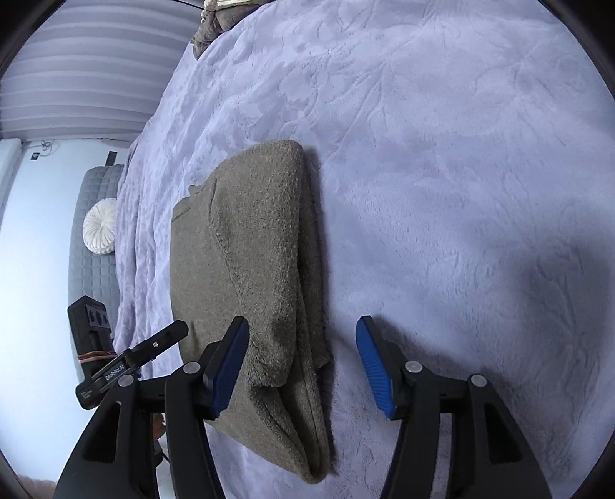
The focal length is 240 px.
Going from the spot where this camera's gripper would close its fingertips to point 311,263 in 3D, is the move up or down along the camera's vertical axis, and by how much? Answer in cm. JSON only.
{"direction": "up", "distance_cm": 3.5}

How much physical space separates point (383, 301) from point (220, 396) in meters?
0.091

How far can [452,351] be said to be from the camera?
0.285 feet

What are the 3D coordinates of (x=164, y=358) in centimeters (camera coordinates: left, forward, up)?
(37.2, 52.5, -26.5)

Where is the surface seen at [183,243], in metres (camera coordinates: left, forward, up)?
(0.141, 0.257, 0.020)

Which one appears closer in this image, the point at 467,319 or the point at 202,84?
the point at 467,319

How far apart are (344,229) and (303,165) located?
59 millimetres

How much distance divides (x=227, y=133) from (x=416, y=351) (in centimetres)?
26.0

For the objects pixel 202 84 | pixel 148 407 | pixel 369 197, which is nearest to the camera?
pixel 148 407

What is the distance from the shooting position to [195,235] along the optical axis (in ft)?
0.765

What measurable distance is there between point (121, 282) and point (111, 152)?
1.494m

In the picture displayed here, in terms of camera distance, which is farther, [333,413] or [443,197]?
[333,413]

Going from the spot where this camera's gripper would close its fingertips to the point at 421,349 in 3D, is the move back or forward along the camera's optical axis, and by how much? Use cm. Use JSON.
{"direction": "back", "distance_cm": 3.0}

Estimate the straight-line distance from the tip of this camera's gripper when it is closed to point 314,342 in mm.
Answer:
24

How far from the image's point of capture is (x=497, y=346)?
69 millimetres

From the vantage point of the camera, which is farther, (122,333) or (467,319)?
(122,333)

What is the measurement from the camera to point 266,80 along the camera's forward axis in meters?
0.170

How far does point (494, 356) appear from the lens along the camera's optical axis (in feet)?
0.228

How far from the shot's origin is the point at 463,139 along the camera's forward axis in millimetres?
78

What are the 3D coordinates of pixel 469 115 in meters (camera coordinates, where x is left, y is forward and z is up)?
(-0.077, 0.072, 0.067)

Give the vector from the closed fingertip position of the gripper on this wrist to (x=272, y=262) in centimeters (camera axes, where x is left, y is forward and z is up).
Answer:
(1.9, 1.5, 3.6)

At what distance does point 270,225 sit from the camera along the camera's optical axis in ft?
0.483

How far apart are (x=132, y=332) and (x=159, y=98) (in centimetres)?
168.4

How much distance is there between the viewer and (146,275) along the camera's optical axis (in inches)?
28.74

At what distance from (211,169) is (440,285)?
0.279 m

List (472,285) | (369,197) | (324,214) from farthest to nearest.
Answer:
(324,214)
(369,197)
(472,285)

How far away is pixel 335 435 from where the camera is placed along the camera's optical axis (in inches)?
5.09
